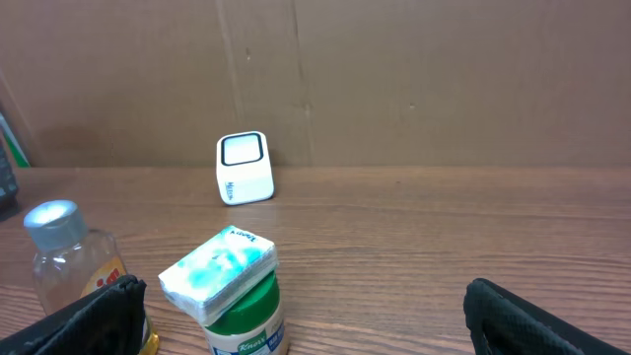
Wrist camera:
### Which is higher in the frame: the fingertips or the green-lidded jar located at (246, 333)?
the fingertips

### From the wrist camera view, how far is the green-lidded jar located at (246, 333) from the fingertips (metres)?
approximately 0.168 metres

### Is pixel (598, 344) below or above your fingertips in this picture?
below

